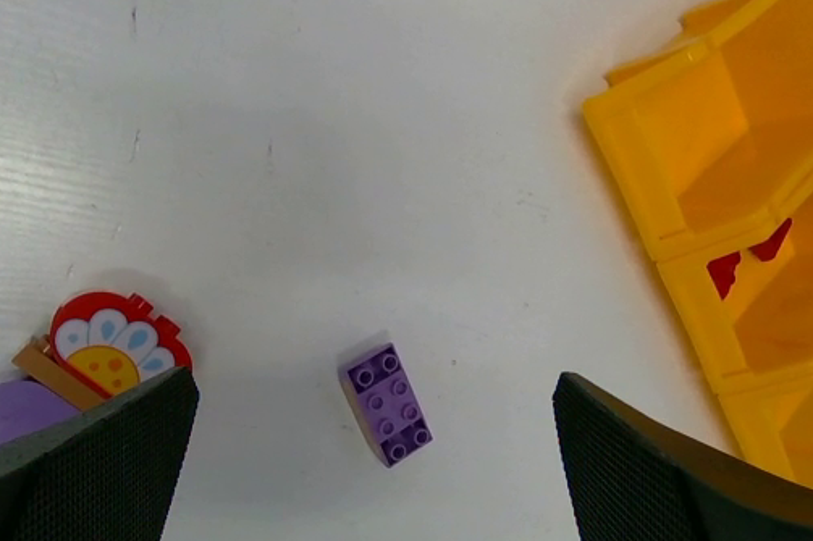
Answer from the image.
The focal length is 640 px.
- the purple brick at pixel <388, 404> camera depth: 34.7 centimeters
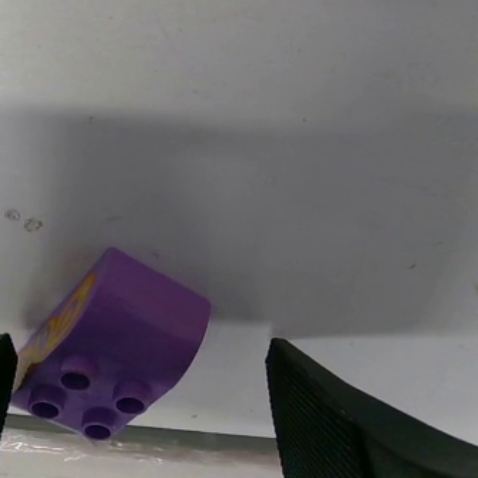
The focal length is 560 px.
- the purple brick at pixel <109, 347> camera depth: 13.4 centimeters
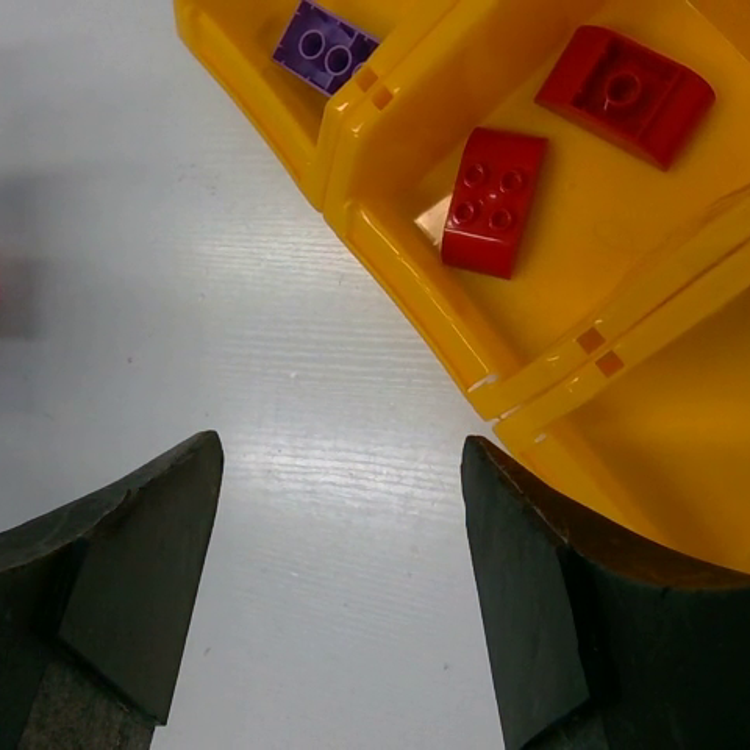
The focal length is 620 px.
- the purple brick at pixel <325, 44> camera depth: 27.6 centimeters
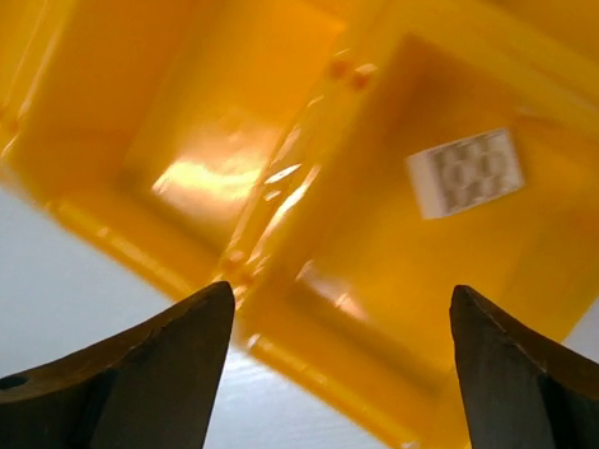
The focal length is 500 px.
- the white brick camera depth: 23.1 centimeters
